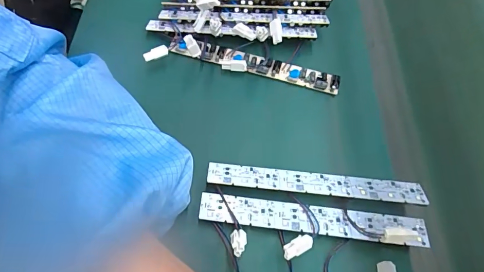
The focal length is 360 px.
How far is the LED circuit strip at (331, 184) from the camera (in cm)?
32.4
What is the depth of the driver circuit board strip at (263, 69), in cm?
40.0
